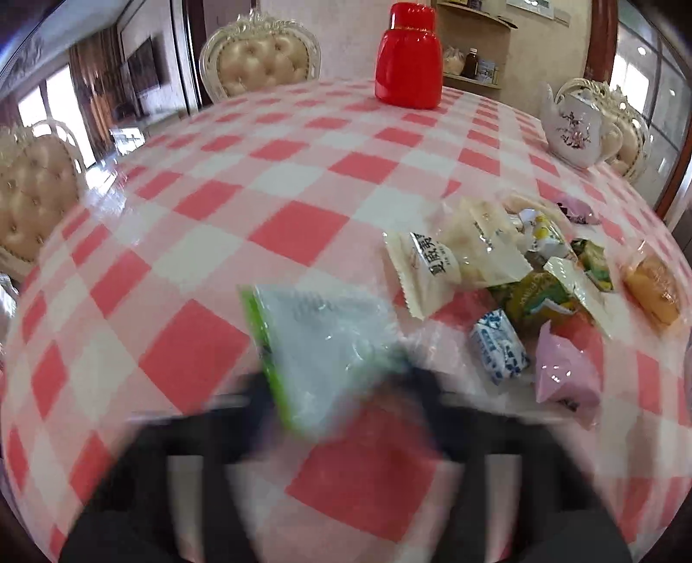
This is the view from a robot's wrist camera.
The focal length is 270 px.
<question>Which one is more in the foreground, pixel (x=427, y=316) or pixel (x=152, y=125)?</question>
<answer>Pixel (x=427, y=316).</answer>
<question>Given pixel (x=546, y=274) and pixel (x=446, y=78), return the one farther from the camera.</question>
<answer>Pixel (x=446, y=78).</answer>
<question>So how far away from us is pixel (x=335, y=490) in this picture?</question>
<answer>90 millimetres.</answer>
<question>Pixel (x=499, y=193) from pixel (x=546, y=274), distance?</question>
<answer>159 millimetres.</answer>
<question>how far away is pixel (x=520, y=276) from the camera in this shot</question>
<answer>121 millimetres.</answer>
